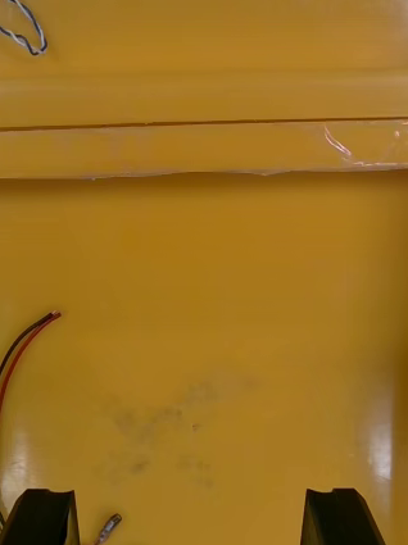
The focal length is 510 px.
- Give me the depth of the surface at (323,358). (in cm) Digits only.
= 25.9
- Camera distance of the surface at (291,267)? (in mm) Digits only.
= 245
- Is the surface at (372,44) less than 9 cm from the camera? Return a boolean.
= False
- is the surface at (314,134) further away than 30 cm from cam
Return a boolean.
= False
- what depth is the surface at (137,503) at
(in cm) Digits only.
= 27.9
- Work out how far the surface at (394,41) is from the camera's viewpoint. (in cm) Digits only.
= 21.7
